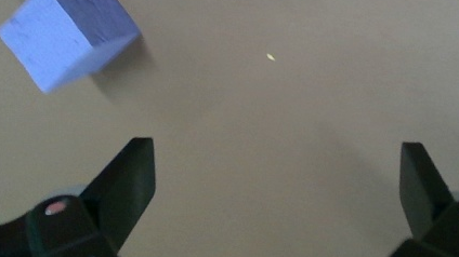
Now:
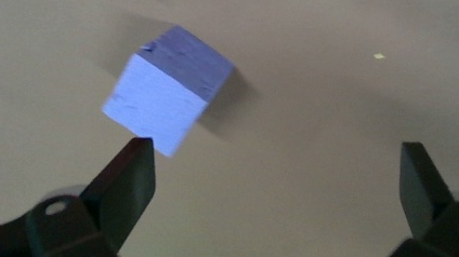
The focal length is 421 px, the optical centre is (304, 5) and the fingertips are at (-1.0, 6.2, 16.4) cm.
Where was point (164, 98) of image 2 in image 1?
[56, 34]
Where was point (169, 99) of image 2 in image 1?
[60, 36]
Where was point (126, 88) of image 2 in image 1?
[25, 15]
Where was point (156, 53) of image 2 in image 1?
out of view
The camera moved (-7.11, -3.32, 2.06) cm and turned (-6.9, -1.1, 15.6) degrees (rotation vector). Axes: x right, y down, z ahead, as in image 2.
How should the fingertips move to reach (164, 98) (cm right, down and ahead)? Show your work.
In image 1: (56, 34)
Lens distortion: small
Without the rotation = (56, 34) rotated by (6.9, 1.1, -15.6) degrees = (79, 47)
Shift in x = 79 - 164 = -85 px
Pixels from centre = 79 - 304 = -225 px
Depth = (focal length × move right - pixels from centre × move ahead) / shift = (421 × (-7.11) - (-225) × 2.06) / (-85) = (-2993.31 - (-463.5)) / (-85) = -2529.81 / (-85) = 29.8 cm
Right of the camera = (x - centre x) × depth / focal length = (164 - 304) × 29.8 / 421 = -9.9 cm
Down from the camera = (y - centre y) × depth / focal length = (98 - 5) × 29.8 / 421 = 6.6 cm
Offset = (right, down, depth) - fingertips = (-9.9, 6.6, 29.8) - (-1.0, 6.2, 16.4) = (-8.9, 0.4, 13.4) cm
Between the fingers? no
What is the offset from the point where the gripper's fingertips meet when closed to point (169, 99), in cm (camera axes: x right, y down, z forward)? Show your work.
In image 1: (60, 36)
Lens distortion: small
Without the rotation = (60, 36) rotated by (6.9, 1.1, -15.6) degrees = (83, 48)
Shift in x = 83 - 169 = -86 px
Pixels from centre = 83 - 304 = -221 px
Depth = (focal length × move right - pixels from centre × move ahead) / shift = (421 × (-7.11) - (-221) × 2.06) / (-86) = (-2993.31 - (-455.26)) / (-86) = -2538.05 / (-86) = 29.5 cm
Right of the camera = (x - centre x) × depth / focal length = (169 - 304) × 29.5 / 421 = -9.5 cm
Down from the camera = (y - centre y) × depth / focal length = (99 - 5) × 29.5 / 421 = 6.6 cm
Offset = (right, down, depth) - fingertips = (-9.5, 6.6, 29.5) - (-1.0, 6.2, 16.4) = (-8.5, 0.4, 13.1) cm
Between the fingers? no
